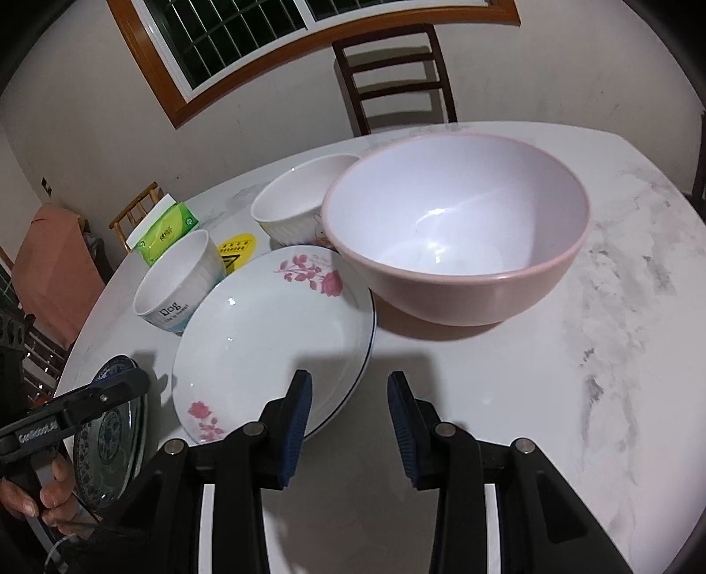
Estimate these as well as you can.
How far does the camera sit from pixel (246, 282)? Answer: Approx. 0.234 meters
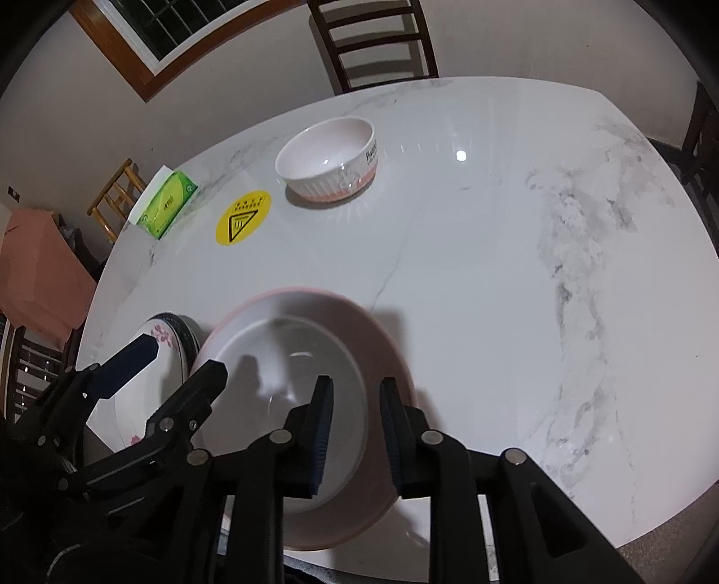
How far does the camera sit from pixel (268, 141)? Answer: Approx. 0.433 meters
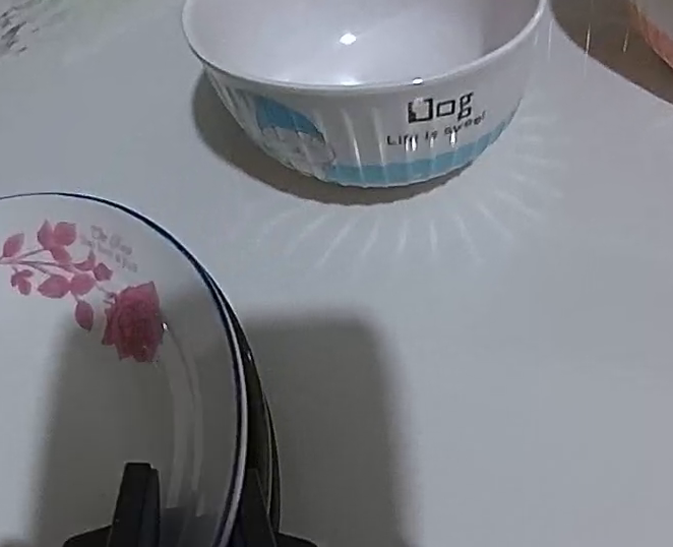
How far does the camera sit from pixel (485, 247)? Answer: Approx. 0.193 meters
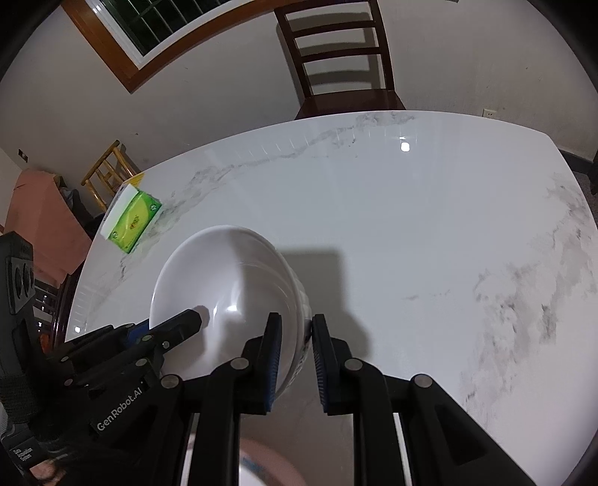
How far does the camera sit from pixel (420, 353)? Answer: Approx. 0.180 meters
